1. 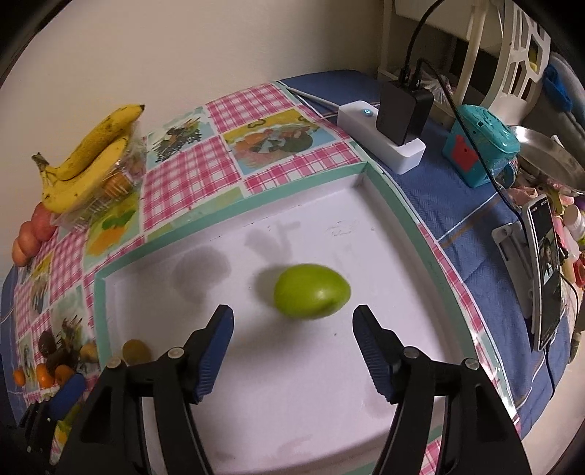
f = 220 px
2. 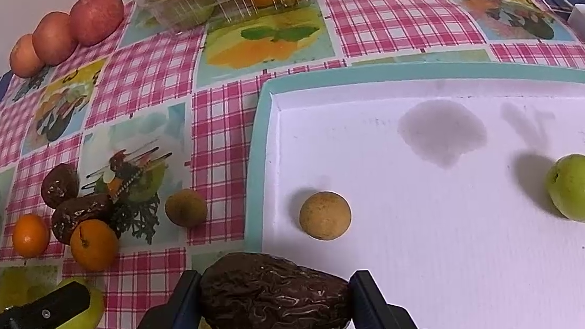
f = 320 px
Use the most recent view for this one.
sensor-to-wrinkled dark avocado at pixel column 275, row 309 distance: 10 cm
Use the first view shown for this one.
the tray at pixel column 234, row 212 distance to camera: 18 cm
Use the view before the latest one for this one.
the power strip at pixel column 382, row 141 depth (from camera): 21 cm
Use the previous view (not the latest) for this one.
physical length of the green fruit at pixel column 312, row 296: 5 cm
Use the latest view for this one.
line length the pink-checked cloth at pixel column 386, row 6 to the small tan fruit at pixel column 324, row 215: 21 cm
